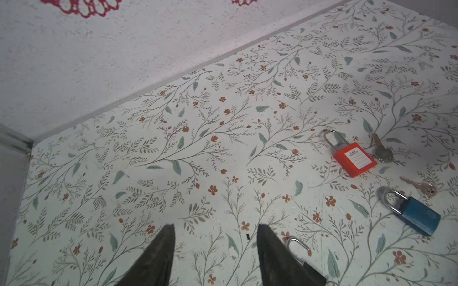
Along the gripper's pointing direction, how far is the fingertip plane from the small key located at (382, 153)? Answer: Approximately 178 mm.
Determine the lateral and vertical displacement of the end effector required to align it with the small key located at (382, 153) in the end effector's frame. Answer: Right: 297 mm and down: 55 mm.
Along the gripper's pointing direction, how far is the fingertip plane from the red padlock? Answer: Approximately 168 mm.
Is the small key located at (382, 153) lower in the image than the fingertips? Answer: No.
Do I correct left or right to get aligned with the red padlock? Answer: Right.
